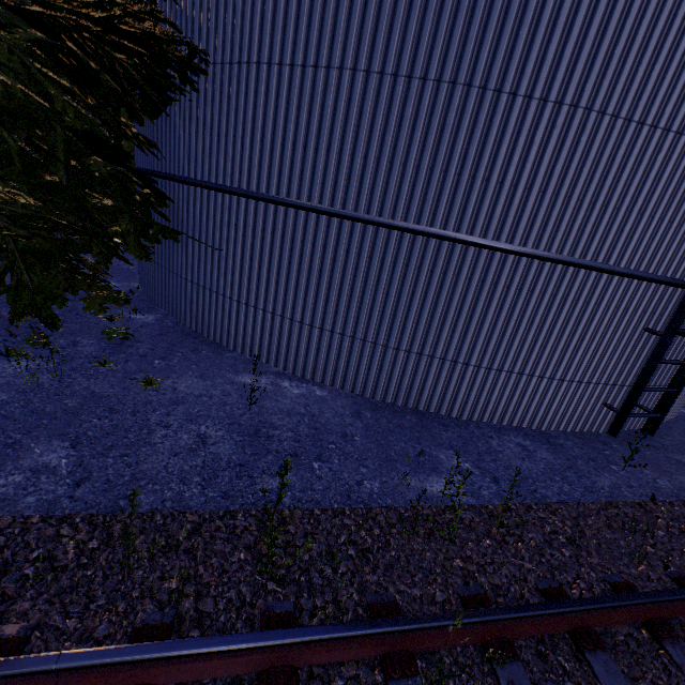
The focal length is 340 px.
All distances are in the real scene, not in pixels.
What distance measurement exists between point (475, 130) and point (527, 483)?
15.2 feet

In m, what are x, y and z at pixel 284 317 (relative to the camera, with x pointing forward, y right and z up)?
(5.86, -1.00, 0.43)

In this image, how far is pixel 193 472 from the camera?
365cm

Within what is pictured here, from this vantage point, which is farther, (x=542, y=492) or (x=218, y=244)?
(x=218, y=244)

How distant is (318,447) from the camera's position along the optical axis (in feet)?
14.4

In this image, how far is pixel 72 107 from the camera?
14.9 feet

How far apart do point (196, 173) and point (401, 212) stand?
149 inches

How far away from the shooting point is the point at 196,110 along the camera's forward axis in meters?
5.71

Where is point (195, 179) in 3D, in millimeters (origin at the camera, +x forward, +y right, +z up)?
(6062, -2605, 2889)

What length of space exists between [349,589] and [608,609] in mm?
2138

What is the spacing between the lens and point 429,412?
5773 mm

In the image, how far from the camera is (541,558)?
3291 millimetres

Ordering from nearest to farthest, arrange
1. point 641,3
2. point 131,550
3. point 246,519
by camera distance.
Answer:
1. point 131,550
2. point 246,519
3. point 641,3

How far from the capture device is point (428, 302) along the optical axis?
16.9ft

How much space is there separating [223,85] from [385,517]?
21.2ft

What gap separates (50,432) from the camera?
3775 mm

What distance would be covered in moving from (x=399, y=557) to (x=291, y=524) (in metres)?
1.02

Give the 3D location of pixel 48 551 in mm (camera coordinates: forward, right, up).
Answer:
(2564, -2200, -1567)

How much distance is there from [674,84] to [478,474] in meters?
5.34

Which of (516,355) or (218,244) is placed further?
(218,244)

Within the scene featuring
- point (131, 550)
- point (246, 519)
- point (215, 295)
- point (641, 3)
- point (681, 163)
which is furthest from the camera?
point (215, 295)

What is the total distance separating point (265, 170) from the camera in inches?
208

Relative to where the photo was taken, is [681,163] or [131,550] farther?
[681,163]
